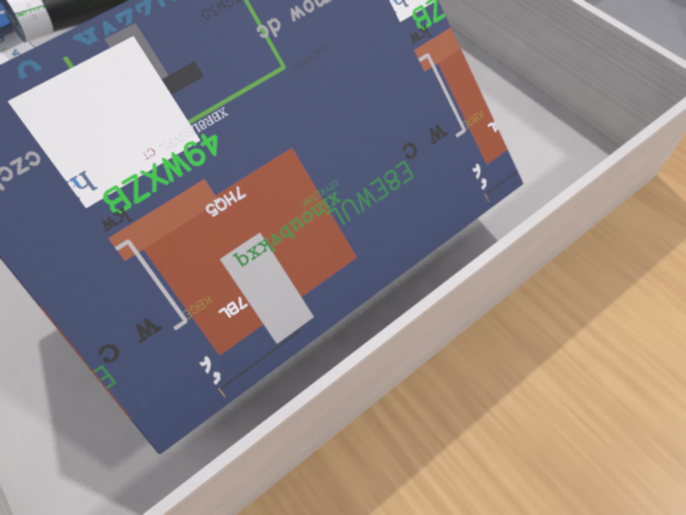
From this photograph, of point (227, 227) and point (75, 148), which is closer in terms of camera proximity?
point (75, 148)

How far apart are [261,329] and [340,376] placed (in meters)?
0.043

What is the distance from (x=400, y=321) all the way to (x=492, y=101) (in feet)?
0.707

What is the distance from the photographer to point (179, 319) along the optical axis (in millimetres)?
226

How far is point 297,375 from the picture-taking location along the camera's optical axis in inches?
11.57

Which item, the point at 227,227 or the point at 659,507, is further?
the point at 659,507

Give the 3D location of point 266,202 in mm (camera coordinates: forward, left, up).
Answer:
(235, 32, 23)

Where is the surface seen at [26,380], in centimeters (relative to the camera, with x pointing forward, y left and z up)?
(30.3, 17.2, -6.7)

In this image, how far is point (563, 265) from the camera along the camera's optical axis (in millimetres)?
318

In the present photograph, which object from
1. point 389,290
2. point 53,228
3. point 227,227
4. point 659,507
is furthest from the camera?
point 389,290

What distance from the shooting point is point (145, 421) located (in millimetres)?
225

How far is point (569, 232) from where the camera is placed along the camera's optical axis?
30.0cm

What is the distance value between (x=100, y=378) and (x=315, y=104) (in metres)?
0.141

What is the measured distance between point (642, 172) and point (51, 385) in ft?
1.131

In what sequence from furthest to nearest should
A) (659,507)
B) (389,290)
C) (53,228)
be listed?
(389,290)
(659,507)
(53,228)

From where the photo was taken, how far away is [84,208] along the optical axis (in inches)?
8.25

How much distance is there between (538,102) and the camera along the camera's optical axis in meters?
0.376

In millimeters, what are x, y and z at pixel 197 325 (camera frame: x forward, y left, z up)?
(229, 60, -28)

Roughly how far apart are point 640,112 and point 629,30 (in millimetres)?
47

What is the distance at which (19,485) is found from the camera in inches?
10.87

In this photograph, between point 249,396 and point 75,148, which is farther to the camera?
point 249,396

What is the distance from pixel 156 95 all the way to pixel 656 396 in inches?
10.68

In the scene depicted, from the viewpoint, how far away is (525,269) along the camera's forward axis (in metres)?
0.295
